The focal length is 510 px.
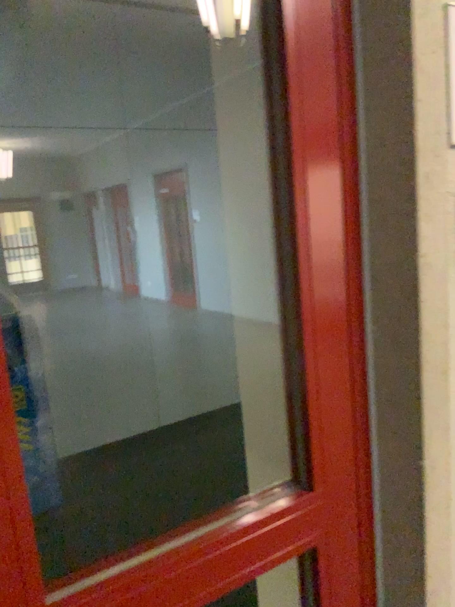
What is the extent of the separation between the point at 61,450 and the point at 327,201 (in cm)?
296

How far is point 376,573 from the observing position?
891 millimetres

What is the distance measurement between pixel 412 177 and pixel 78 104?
113 inches

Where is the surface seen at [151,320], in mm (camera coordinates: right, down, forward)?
(-524, 163, 3545)

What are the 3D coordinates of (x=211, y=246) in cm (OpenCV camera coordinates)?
(-12, -37, 375)

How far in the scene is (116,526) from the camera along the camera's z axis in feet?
8.46

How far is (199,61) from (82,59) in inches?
33.0

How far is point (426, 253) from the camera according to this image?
0.77 metres

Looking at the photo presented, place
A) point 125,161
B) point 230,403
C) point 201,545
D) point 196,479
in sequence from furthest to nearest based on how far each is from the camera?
point 230,403, point 125,161, point 196,479, point 201,545

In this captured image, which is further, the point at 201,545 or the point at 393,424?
the point at 393,424

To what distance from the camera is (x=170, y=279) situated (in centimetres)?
359

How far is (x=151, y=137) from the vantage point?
3.42m

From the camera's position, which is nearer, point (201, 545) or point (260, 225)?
point (201, 545)

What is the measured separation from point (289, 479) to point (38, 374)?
2.15m

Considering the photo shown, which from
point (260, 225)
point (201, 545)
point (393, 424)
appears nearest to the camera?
point (201, 545)

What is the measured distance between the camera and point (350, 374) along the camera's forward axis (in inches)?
31.2

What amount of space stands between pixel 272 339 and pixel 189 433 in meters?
2.51

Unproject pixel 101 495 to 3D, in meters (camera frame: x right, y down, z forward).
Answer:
(-0.71, 1.13, 2.87)

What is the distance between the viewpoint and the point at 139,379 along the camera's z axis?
11.6ft

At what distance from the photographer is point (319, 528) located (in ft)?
2.64

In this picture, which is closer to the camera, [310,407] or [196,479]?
[310,407]

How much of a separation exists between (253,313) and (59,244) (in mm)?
2159

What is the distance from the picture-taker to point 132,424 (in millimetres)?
3557
